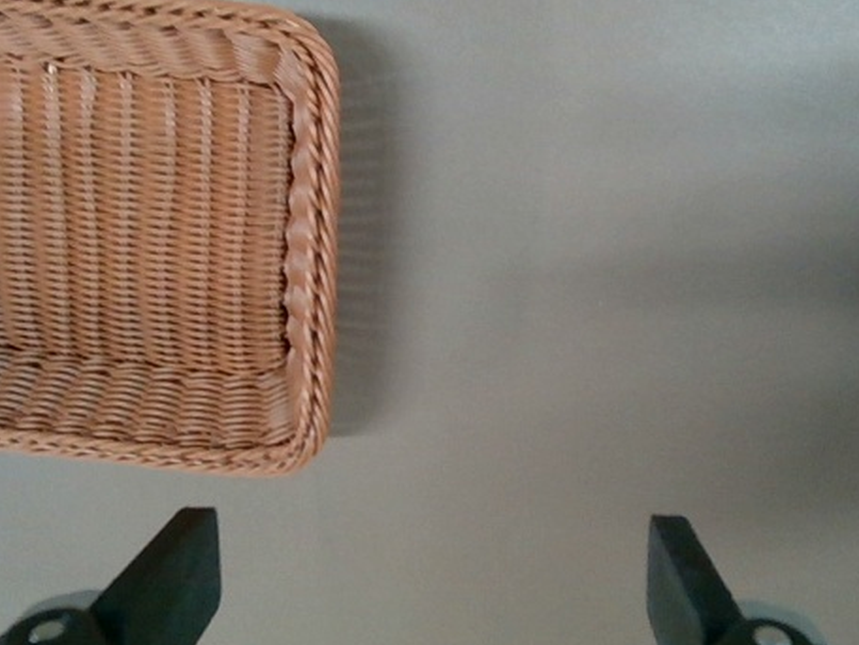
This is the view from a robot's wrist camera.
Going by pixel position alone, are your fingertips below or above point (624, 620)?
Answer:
In the frame, the fingertips are above point (624, 620).
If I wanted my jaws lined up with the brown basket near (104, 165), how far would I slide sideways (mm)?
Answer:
206 millimeters left, approximately.
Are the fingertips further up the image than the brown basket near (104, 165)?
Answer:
No.
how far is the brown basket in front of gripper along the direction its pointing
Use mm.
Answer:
That'd be 262 millimeters.
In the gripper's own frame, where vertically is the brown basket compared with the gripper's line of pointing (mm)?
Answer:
The brown basket is 104 millimeters up.
